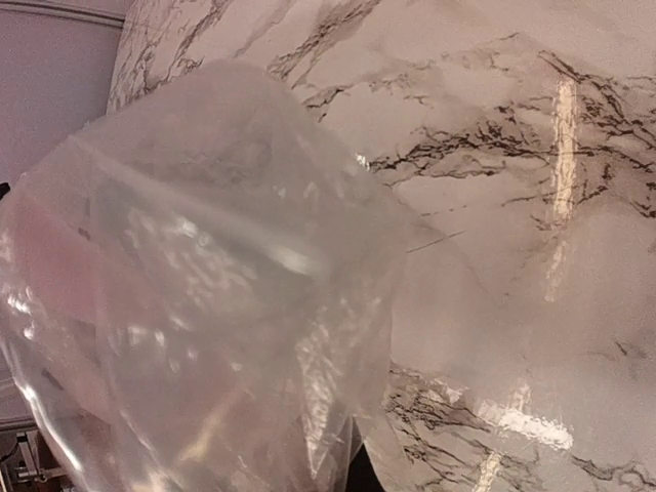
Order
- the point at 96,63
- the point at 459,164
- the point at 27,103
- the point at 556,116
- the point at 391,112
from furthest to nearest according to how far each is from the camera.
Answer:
1. the point at 96,63
2. the point at 27,103
3. the point at 391,112
4. the point at 459,164
5. the point at 556,116

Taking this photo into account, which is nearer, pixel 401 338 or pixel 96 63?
pixel 401 338

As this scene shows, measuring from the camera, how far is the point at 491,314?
12.8cm

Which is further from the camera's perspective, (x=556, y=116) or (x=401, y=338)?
(x=401, y=338)

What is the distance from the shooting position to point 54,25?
1.863ft

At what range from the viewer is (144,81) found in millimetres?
441

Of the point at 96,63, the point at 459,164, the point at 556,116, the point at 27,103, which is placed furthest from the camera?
the point at 96,63

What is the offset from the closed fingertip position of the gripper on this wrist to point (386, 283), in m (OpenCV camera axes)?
(0.022, -0.038, 0.024)

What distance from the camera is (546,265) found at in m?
0.112

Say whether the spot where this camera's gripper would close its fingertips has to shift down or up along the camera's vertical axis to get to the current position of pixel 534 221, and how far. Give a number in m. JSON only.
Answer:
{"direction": "up", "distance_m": 0.060}

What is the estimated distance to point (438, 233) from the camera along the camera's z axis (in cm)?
14.5

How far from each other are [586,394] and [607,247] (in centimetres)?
5.5

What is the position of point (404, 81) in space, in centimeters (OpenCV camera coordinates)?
(4.0, -7.6, 15.2)

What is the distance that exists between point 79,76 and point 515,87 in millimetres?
905

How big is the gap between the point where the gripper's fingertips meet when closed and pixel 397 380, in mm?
77

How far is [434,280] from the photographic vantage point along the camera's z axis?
0.147 m

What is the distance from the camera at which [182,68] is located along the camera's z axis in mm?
332

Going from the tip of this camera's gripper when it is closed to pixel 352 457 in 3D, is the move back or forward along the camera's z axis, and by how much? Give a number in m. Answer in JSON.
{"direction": "back", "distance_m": 0.026}

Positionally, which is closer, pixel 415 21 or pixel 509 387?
pixel 509 387

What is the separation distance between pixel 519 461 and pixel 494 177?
12.0 centimetres

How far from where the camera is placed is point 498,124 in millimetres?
123

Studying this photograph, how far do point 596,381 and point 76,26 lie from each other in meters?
1.044

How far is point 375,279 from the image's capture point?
12.0 cm

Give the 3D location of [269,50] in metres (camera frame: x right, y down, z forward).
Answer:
(-0.036, -0.137, 0.224)

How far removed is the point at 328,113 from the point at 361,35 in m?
0.048

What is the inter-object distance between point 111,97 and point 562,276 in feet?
2.653

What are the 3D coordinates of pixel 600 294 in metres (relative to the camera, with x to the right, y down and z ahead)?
(0.100, 0.018, 0.097)
